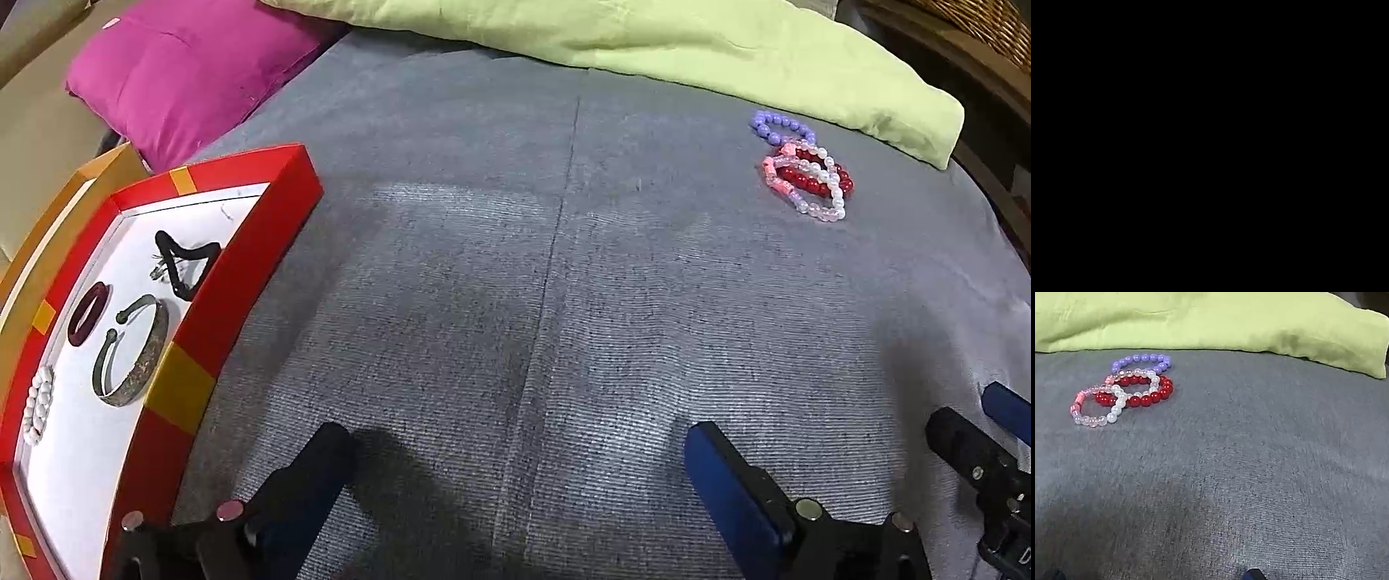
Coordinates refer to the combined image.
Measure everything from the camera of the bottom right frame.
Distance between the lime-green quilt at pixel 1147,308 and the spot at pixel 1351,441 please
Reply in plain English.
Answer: About 29.4 cm, straight-line.
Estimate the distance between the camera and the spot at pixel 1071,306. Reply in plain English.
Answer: Roughly 31.5 cm.
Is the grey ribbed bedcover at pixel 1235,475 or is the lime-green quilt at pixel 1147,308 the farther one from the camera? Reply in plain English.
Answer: The lime-green quilt is more distant.
